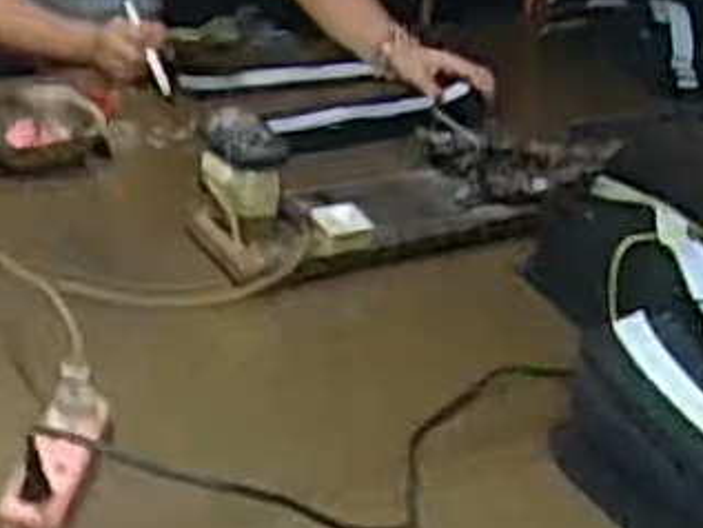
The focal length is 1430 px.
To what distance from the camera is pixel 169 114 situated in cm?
170.6

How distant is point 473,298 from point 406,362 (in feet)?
0.292

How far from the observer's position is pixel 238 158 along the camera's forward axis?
131.4 centimetres

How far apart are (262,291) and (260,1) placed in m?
0.820

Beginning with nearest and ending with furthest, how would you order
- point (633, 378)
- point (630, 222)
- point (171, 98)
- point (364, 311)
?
point (633, 378)
point (630, 222)
point (364, 311)
point (171, 98)

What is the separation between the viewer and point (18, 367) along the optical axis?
1216mm

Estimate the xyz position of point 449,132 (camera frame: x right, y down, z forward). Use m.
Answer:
(0.101, -0.136, 1.477)

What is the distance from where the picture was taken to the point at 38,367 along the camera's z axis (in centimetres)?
122.6

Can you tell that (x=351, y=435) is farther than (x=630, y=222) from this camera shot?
Yes

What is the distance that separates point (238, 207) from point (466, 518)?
42.6cm

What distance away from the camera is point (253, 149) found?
4.304ft

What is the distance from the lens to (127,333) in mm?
1326

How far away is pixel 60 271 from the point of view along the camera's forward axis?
50.85 inches

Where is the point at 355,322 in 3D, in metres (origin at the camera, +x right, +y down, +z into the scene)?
(0.004, 0.055, 1.345)

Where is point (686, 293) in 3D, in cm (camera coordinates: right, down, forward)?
(26.3, 2.3, 110.8)

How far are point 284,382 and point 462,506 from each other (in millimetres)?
363

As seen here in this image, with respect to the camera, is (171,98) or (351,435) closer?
(351,435)

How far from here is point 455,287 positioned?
133.8 centimetres

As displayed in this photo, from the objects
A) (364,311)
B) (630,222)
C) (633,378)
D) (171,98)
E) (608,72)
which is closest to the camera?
(633,378)

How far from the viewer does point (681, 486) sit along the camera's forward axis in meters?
0.985

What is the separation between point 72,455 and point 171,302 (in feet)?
1.017

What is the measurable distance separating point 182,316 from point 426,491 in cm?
36.8

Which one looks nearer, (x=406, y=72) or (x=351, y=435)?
(x=351, y=435)
